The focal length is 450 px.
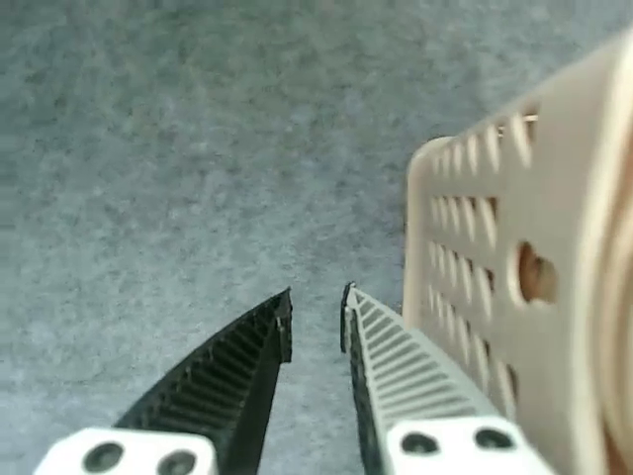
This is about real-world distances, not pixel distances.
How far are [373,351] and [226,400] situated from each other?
0.035 meters

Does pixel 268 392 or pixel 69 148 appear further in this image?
pixel 69 148

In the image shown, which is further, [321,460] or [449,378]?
[321,460]

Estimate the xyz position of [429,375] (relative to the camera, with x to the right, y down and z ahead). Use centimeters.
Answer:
(2.5, 3.0, 9.6)

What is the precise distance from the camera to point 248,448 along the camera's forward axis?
3.67 inches

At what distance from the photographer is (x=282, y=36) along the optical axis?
0.207 metres

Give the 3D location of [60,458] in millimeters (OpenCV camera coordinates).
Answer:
(-40, 35, 71)

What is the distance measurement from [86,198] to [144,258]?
0.133 ft

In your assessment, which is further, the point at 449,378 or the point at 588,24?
the point at 588,24

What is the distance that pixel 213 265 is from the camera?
0.216 metres

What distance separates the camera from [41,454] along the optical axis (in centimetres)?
22.6

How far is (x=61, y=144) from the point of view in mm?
216

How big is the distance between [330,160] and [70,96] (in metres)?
0.128

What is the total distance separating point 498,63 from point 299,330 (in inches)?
6.04

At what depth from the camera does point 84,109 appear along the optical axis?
21.4 centimetres

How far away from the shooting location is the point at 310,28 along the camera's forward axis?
0.674 feet

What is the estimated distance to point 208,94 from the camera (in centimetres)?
21.1

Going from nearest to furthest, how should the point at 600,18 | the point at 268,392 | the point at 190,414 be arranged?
the point at 190,414 < the point at 268,392 < the point at 600,18

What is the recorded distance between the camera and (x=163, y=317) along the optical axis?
0.716ft

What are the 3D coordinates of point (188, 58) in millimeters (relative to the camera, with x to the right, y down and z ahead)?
(-59, -82, 209)

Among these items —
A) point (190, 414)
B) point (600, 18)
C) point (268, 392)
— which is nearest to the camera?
point (190, 414)

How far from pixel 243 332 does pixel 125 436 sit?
42 millimetres

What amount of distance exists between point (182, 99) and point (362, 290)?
0.407ft
